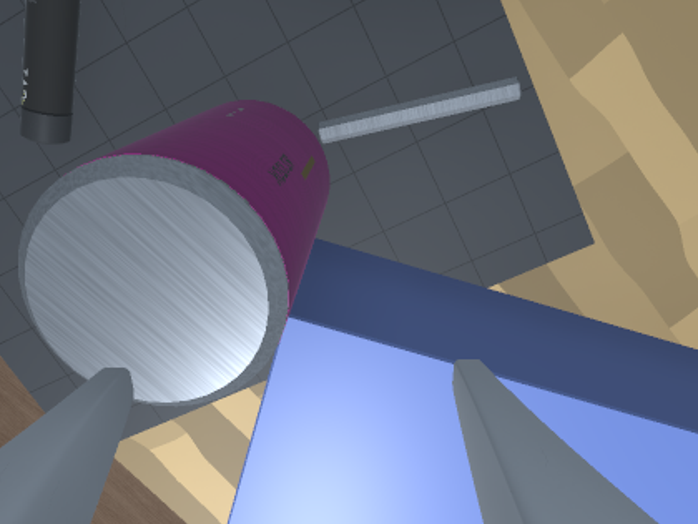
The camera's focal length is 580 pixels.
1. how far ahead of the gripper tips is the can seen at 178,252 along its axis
approx. 13 millimetres
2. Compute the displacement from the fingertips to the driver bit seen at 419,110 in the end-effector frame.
right by 44 millimetres, up by 33 millimetres, forward by 123 millimetres
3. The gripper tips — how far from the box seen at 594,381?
approx. 125 millimetres
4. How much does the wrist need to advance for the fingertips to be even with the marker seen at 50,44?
approx. 127 millimetres
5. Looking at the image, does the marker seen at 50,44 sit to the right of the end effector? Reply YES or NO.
NO
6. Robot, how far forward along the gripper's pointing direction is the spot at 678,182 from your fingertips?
approx. 120 millimetres
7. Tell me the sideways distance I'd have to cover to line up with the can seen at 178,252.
left by 26 millimetres
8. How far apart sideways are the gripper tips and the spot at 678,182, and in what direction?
right by 154 millimetres
